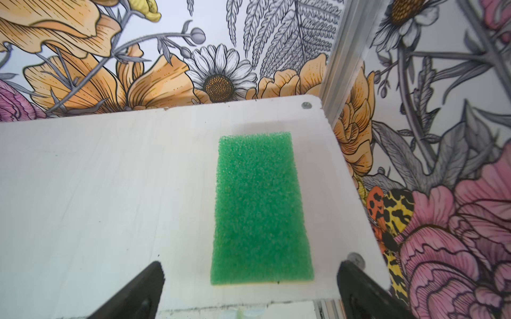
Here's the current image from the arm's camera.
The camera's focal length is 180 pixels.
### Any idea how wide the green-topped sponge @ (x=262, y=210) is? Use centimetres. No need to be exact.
6cm.

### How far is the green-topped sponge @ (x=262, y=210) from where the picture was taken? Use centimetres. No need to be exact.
13cm.

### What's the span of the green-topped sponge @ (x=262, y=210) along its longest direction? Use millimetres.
107mm.

